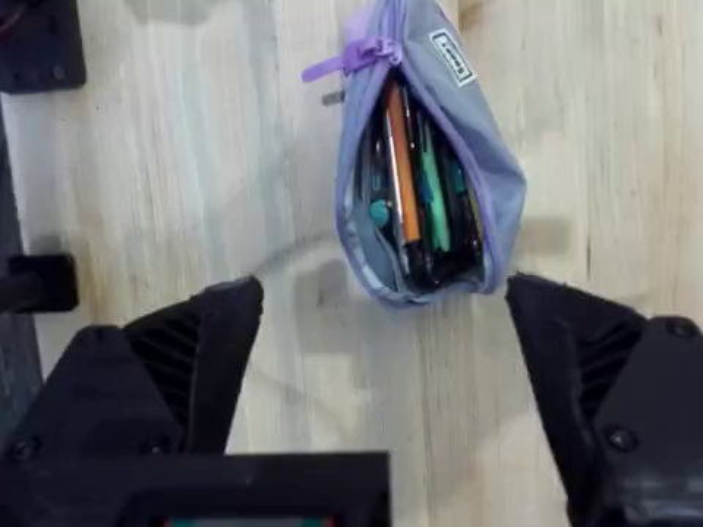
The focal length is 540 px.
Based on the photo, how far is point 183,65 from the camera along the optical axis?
417mm

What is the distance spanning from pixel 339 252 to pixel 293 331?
0.074 metres

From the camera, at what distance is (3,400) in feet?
4.466

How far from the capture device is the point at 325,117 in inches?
16.19

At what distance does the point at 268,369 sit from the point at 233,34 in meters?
0.264

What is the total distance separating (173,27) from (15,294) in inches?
9.02

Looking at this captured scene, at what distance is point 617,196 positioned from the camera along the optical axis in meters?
0.396

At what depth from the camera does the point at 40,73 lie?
1.370ft

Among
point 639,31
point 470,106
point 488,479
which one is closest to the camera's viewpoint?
point 470,106

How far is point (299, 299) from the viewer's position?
43.2cm

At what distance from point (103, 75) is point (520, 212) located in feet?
1.094

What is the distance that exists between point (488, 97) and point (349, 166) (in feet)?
0.477

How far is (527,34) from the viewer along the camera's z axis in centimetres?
38.8

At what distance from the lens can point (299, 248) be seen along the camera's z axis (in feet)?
1.399

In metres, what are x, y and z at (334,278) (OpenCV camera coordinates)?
(-0.013, 0.012, 0.426)

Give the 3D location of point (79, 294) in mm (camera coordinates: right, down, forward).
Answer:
(-221, 26, 449)

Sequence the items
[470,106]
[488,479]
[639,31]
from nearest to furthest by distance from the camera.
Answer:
[470,106] → [639,31] → [488,479]

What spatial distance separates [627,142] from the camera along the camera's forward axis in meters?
0.390

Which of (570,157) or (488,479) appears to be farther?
(488,479)

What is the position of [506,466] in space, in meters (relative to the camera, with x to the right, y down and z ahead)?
(0.126, 0.165, 0.432)

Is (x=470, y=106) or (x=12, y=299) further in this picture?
(x=12, y=299)

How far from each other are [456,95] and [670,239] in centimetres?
20.7

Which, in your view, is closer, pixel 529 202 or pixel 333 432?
pixel 529 202
